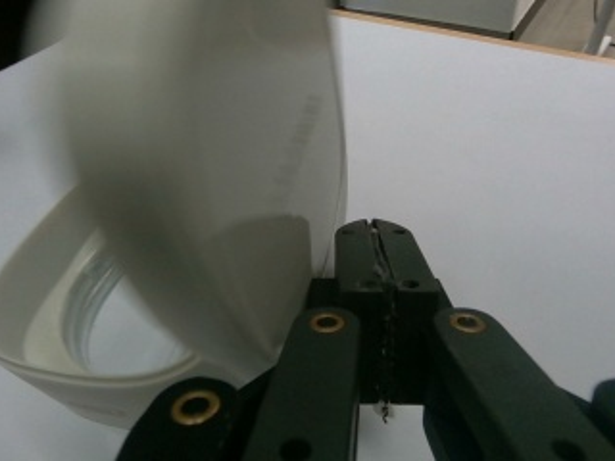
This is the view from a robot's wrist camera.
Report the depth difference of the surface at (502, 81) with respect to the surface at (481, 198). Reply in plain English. The surface at (502, 81) is farther by 0.076 m.
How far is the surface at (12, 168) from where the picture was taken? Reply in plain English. About 0.343 m.
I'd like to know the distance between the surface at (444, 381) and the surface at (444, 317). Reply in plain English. Around 0.011 m, point to point.
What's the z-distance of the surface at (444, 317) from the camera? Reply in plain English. Its depth is about 0.072 m.
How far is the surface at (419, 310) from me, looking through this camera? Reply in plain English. 0.079 m or so.
